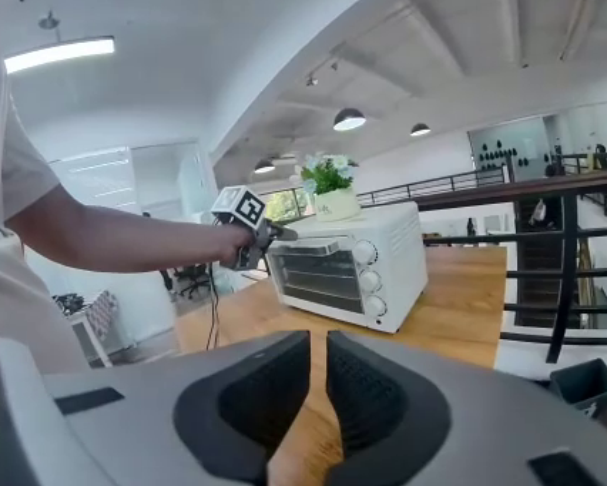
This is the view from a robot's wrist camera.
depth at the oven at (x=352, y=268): 0.47 meters
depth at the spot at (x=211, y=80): 2.53 meters
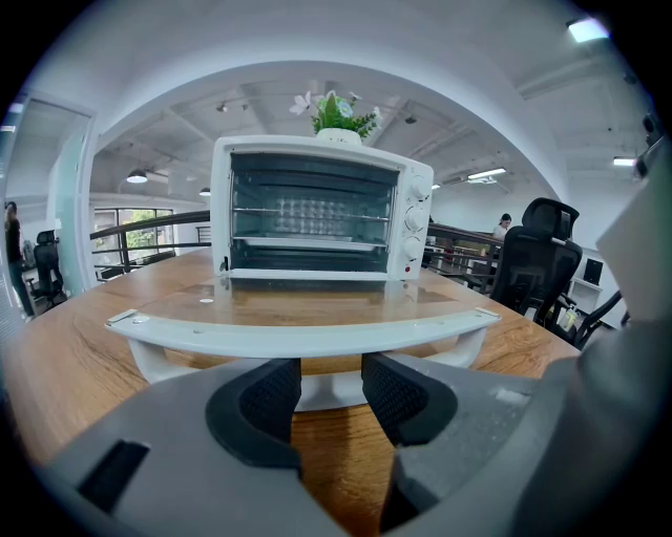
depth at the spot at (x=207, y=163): 3.30 meters
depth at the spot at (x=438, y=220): 4.94 meters
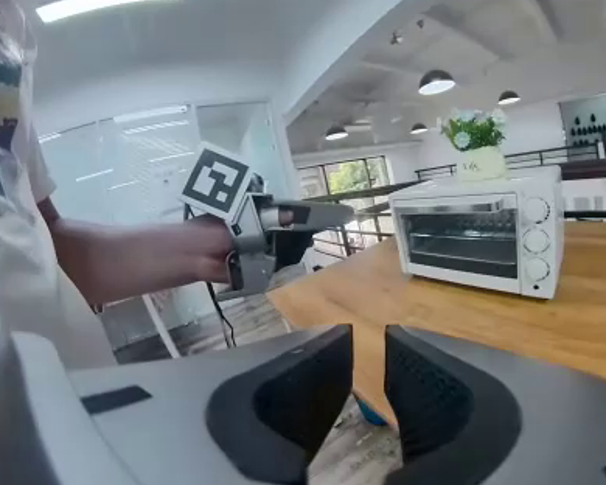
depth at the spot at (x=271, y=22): 2.18 meters
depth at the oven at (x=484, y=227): 0.40 meters
